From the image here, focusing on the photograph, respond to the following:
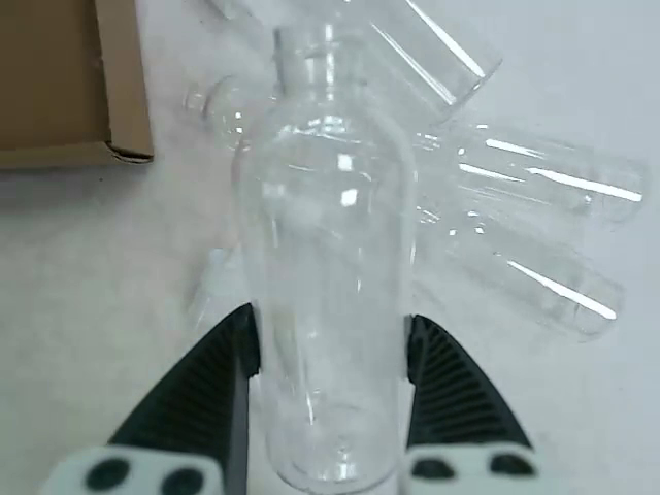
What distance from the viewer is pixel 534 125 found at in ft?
0.800

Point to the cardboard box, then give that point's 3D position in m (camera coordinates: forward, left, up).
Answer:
(62, 83), at (0.240, 0.142, 0.085)

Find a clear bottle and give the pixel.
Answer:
(330, 259)

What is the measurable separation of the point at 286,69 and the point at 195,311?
0.456 ft

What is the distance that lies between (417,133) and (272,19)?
0.305 ft

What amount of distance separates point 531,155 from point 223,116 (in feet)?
0.536

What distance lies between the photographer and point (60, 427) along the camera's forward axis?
271 mm

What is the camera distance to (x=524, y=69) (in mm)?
240

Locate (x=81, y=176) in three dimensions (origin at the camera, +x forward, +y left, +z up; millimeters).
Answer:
(248, 136, 38)

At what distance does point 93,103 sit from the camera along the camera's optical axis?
241 mm

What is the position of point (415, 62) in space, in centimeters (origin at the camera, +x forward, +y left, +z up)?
(23.9, -3.9, 9.5)

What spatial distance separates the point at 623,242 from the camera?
9.97 inches

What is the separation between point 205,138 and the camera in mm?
245

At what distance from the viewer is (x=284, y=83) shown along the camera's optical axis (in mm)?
238

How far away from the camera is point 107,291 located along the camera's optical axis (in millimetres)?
258

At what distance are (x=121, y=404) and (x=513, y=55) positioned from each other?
28.7 cm
